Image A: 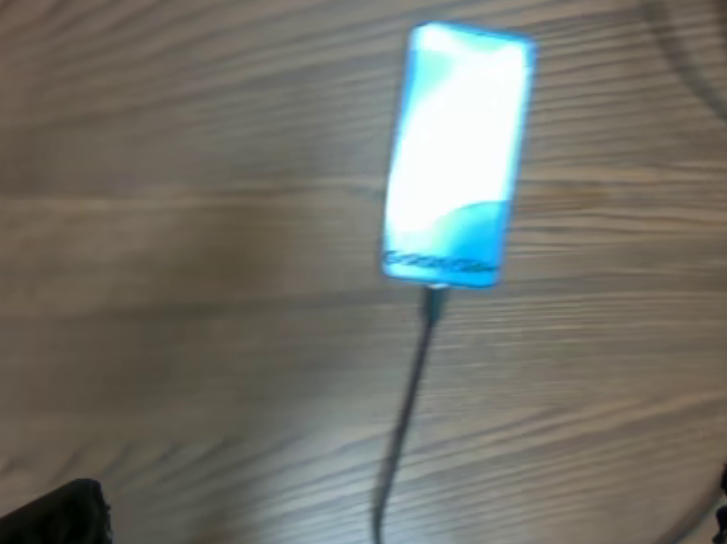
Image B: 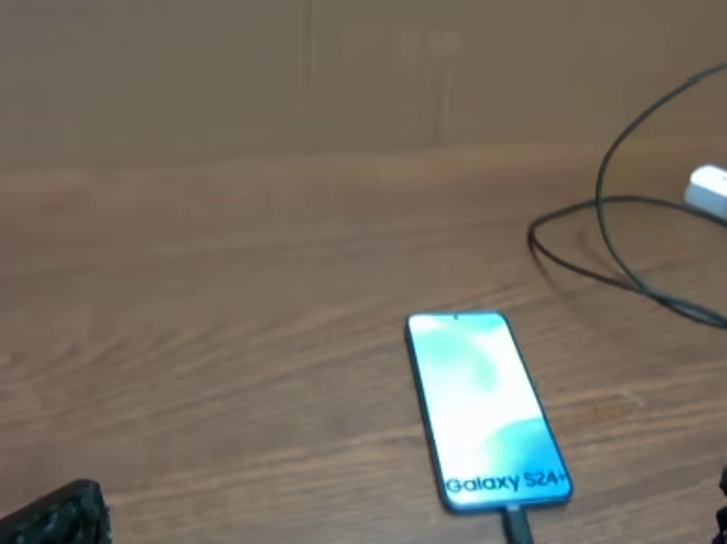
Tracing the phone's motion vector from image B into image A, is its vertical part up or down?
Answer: Up.
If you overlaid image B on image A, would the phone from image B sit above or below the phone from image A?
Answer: Below.
